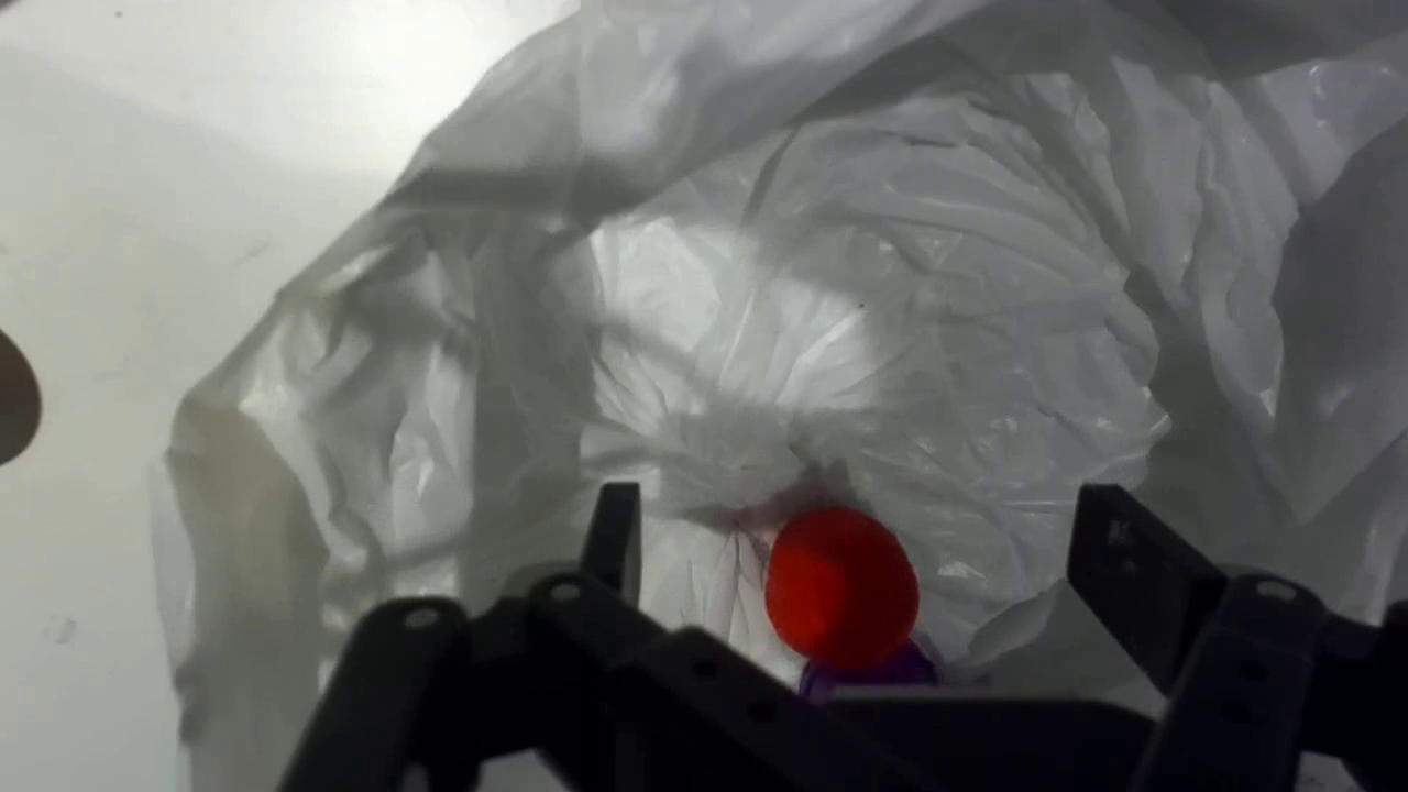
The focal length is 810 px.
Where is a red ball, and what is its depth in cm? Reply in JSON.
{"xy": [843, 584], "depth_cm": 21.8}
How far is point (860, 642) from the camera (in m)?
0.220
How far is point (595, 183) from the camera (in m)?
0.216
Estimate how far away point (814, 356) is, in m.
0.236
